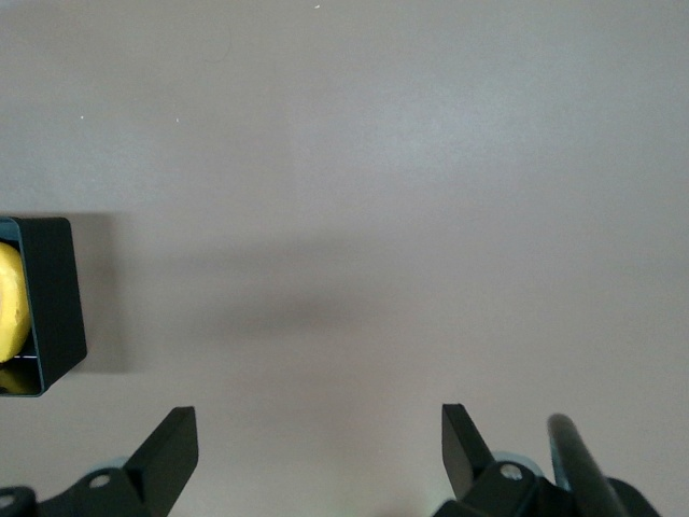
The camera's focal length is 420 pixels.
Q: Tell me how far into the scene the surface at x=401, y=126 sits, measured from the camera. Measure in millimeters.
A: about 556 millimeters
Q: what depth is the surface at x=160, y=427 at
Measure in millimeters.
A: about 133 millimeters
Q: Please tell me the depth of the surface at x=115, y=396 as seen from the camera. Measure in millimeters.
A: about 663 millimeters
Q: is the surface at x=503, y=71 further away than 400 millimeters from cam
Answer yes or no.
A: yes
